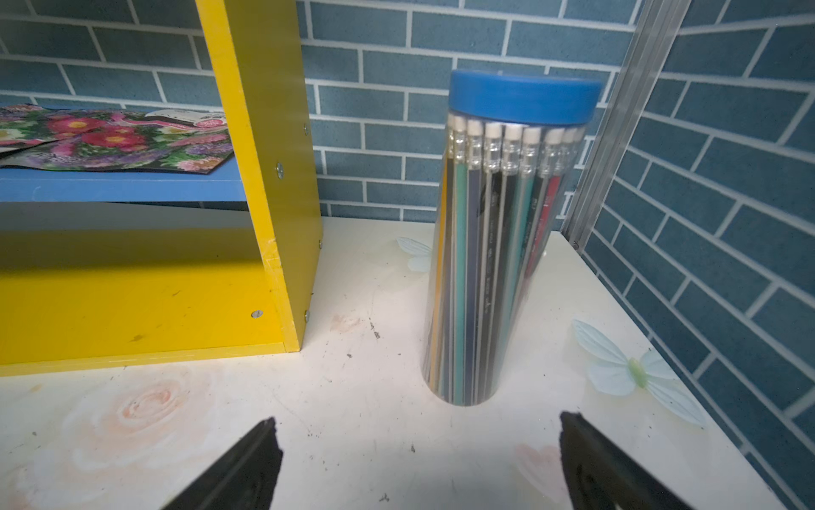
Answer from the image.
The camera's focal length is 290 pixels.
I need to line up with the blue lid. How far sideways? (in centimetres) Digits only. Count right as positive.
4.2

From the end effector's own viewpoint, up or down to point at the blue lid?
up

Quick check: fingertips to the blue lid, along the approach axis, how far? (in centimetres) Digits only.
6.5

